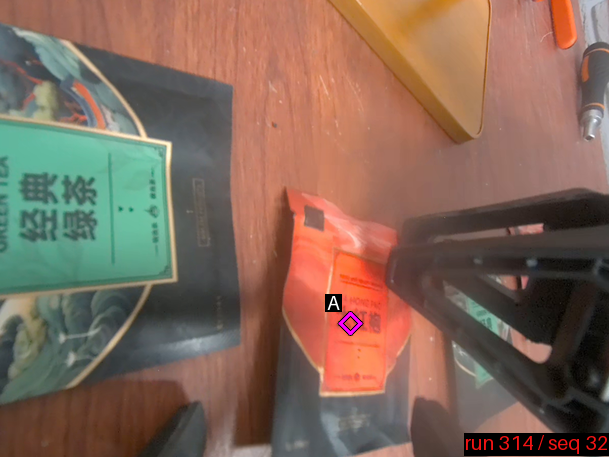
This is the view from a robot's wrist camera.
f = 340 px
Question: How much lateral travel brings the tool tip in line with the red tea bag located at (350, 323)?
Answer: 0.6 in to the right

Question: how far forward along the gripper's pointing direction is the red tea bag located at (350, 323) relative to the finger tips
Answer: 1.6 in

